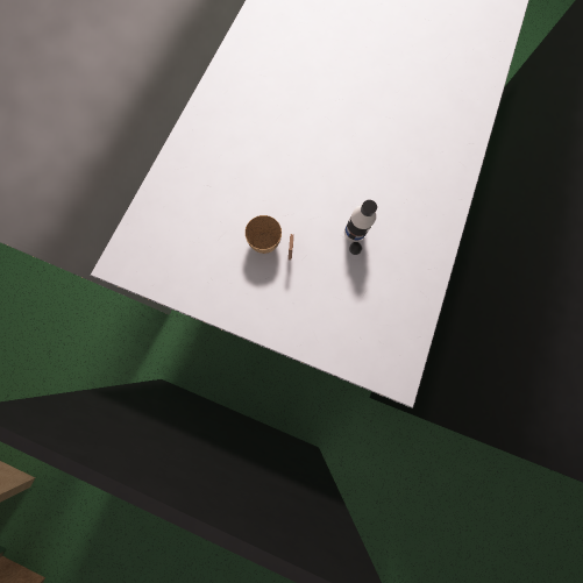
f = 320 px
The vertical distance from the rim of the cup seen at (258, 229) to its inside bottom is 59 millimeters.
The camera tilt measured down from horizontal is 77°.
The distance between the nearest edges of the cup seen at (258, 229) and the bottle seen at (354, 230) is 147 millimeters.
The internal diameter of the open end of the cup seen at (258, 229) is 77 millimeters.
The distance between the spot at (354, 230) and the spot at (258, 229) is 214 millimeters.
